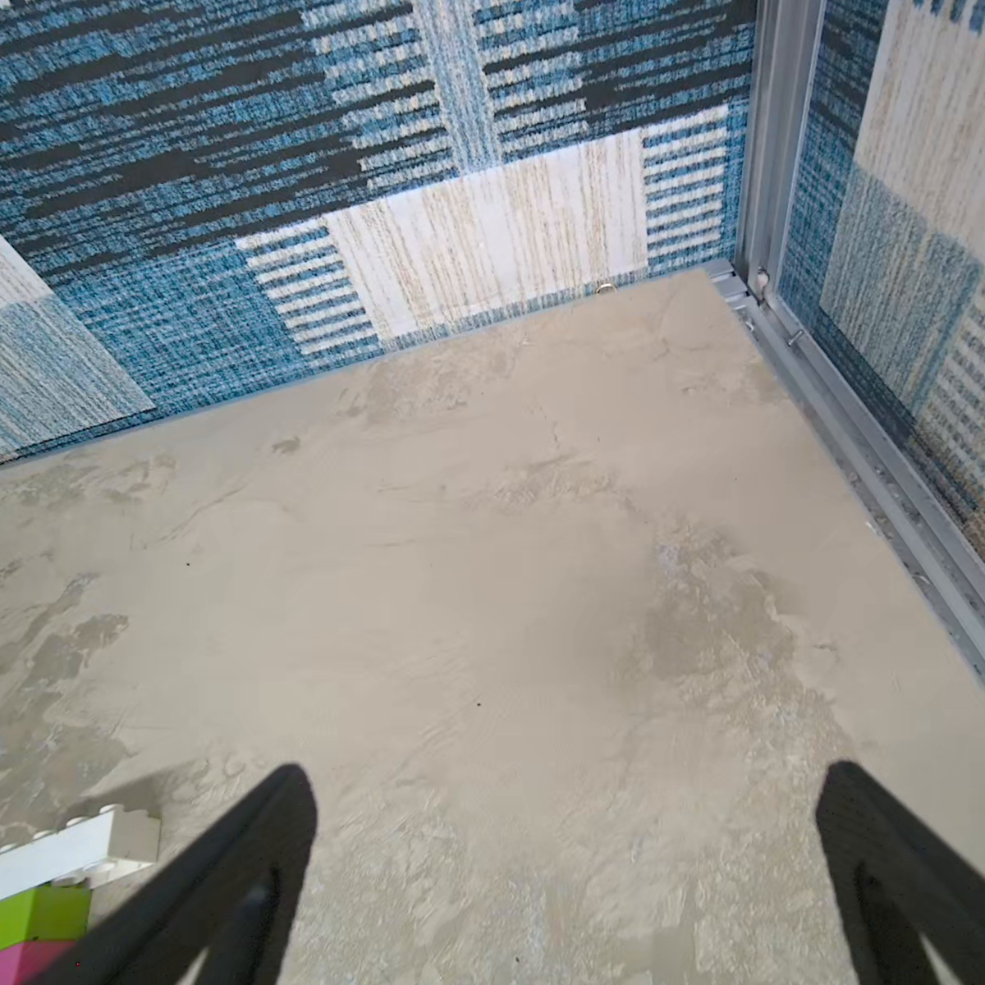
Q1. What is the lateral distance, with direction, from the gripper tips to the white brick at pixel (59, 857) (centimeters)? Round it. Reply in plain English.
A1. Taken left-right from the claw, the white brick at pixel (59, 857) is located 24 cm to the left.

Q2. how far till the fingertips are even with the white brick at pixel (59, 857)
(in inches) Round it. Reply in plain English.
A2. The approach depth from the fingertips to the white brick at pixel (59, 857) is about 4 in.

